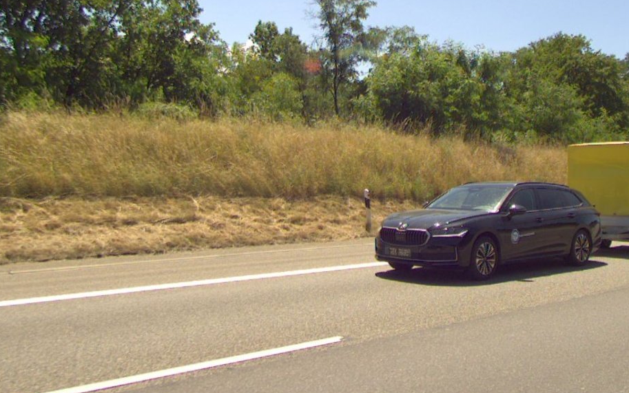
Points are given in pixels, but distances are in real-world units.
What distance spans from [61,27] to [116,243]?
12049 mm

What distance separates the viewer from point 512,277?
10164 mm

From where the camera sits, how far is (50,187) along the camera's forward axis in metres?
14.3

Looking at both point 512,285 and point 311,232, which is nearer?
point 512,285

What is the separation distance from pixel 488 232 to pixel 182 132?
9.92 meters

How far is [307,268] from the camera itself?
38.3ft

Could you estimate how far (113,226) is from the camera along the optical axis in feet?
45.2

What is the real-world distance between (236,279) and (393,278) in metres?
2.30

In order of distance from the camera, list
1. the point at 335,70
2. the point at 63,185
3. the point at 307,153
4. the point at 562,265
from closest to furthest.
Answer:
the point at 562,265 < the point at 63,185 < the point at 307,153 < the point at 335,70

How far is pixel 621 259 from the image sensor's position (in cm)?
1252

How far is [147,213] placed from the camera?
48.1 feet

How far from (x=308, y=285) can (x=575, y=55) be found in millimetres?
40869

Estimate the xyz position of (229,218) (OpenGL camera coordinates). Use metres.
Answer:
(-1.95, -0.49, -15.78)

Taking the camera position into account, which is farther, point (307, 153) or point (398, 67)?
point (398, 67)

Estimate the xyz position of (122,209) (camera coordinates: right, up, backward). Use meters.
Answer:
(-4.10, -0.27, -14.55)

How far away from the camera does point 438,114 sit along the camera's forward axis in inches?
1080

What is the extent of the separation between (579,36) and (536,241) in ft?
134

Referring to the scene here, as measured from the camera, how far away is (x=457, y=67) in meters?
30.2

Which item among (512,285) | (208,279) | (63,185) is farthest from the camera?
(63,185)

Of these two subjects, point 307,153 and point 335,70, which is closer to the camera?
point 307,153

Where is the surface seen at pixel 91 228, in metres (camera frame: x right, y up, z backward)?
(-4.38, -0.61, -13.46)

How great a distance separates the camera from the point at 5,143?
576 inches

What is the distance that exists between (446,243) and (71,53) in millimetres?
18540
